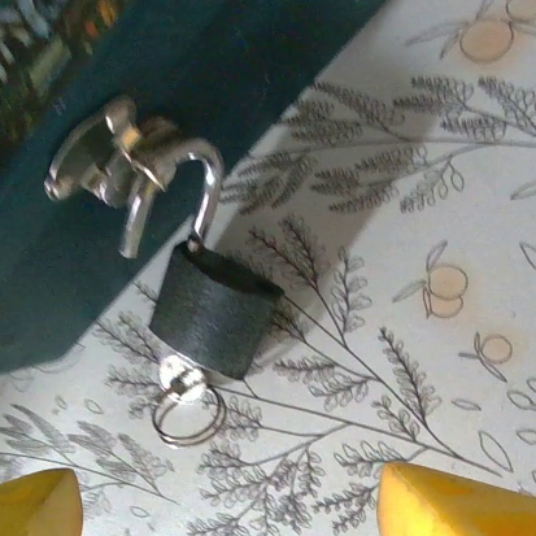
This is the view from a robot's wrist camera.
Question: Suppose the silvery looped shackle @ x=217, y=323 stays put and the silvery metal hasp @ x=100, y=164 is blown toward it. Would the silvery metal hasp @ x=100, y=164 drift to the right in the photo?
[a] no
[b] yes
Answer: b

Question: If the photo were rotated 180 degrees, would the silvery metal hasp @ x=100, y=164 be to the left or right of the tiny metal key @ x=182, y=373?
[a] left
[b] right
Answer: b

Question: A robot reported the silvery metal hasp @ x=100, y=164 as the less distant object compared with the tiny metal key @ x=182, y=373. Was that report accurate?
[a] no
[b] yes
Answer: b

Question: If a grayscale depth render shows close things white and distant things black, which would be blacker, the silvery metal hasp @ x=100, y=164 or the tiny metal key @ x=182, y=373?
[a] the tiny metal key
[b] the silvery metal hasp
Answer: a

